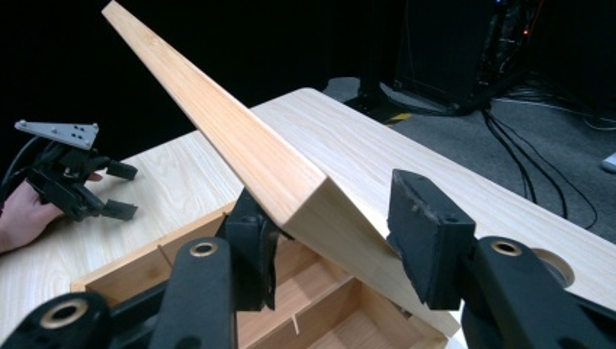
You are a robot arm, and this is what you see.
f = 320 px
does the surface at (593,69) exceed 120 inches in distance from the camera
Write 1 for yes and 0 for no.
0
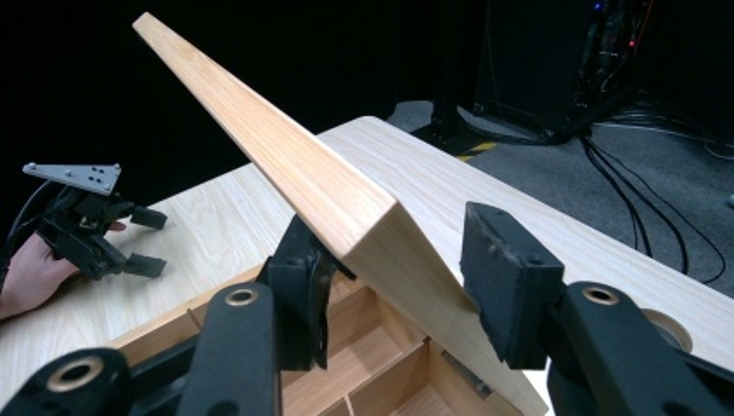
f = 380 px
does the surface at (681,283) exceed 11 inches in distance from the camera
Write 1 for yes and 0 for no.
1
